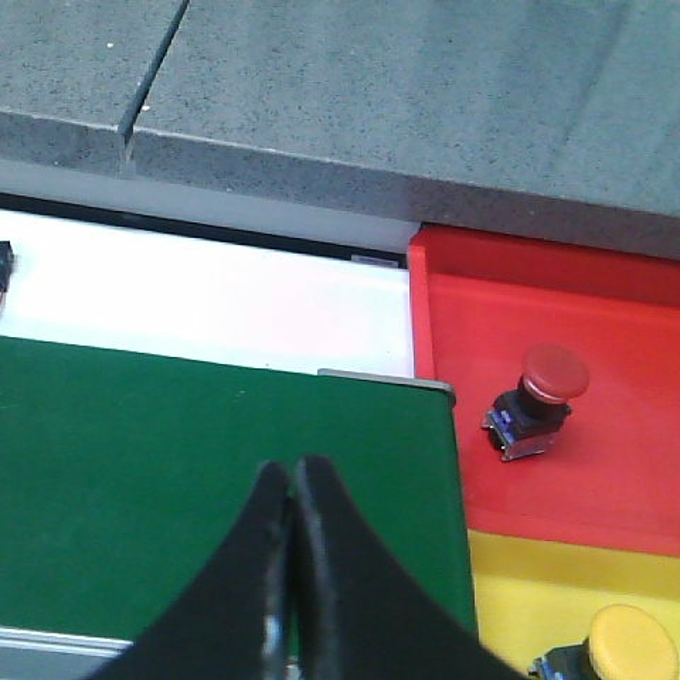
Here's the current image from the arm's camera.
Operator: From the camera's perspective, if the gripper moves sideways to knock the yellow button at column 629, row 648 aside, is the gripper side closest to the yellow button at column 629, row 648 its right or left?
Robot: right
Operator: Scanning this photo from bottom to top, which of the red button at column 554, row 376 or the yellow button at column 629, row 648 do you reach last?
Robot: the red button
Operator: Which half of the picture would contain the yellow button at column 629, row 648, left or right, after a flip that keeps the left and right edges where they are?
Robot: right
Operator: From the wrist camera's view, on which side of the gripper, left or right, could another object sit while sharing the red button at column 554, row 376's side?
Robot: right
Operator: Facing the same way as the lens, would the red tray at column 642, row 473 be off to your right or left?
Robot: right
